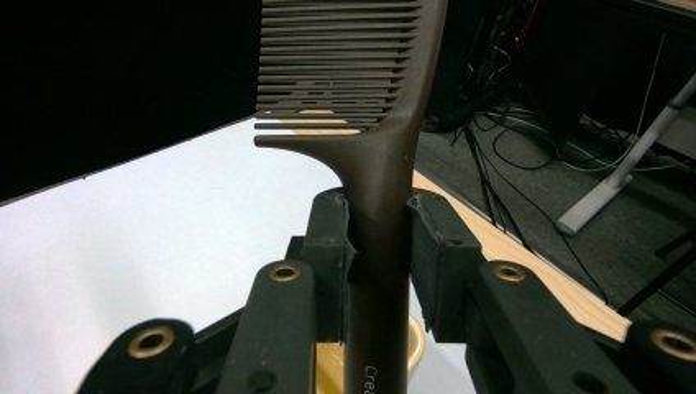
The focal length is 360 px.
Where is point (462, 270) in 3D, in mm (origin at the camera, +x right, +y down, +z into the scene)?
(23, 15, 72)

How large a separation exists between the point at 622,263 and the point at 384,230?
141.8cm

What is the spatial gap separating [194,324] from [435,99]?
152.6cm

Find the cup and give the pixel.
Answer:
(414, 352)

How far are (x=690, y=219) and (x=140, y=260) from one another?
1777 mm

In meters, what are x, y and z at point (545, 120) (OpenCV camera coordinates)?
(0.857, -0.328, 1.533)

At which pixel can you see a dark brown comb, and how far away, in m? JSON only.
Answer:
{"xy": [361, 99], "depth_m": 0.087}

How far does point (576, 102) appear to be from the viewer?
1.329 metres

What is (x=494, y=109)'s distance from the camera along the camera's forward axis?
5.837 feet

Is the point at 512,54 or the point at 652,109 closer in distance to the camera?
the point at 652,109

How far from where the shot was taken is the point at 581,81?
1297 mm

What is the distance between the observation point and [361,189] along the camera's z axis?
0.088 m

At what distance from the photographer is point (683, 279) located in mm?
1120

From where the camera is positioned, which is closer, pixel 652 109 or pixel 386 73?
pixel 386 73

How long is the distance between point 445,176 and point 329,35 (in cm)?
141.6

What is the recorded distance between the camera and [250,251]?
350mm

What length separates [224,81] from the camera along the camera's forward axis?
1.929 feet

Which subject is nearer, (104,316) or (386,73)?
(386,73)

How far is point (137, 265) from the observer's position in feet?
1.088
